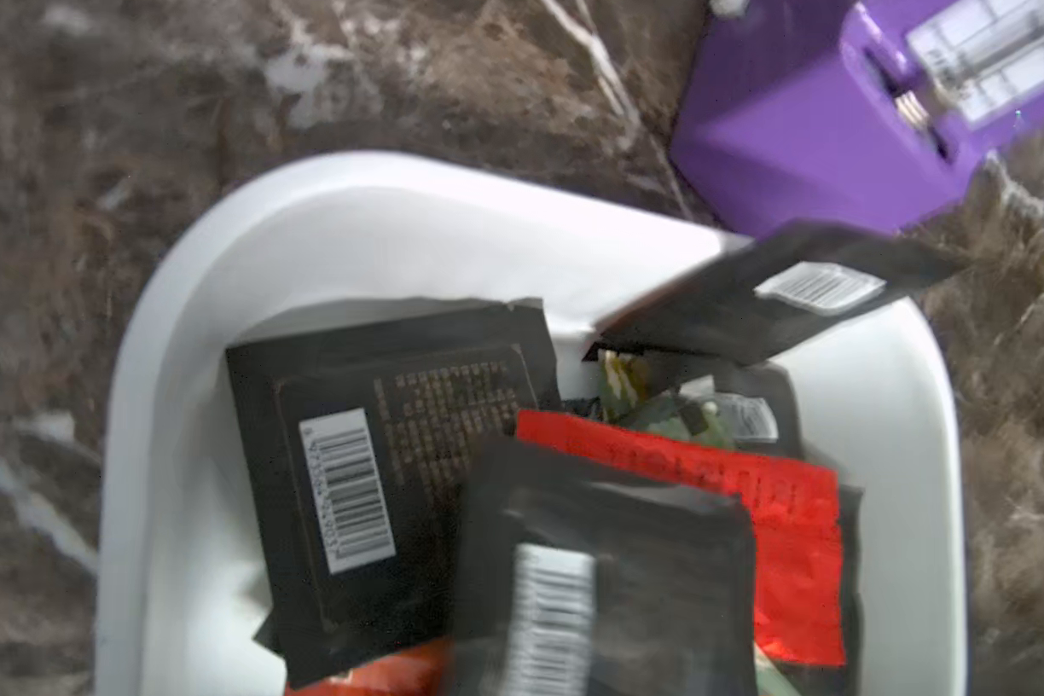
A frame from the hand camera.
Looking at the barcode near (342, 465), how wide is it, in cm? 1.6cm
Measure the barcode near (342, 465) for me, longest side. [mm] 35mm
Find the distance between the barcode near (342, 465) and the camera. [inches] 5.5in
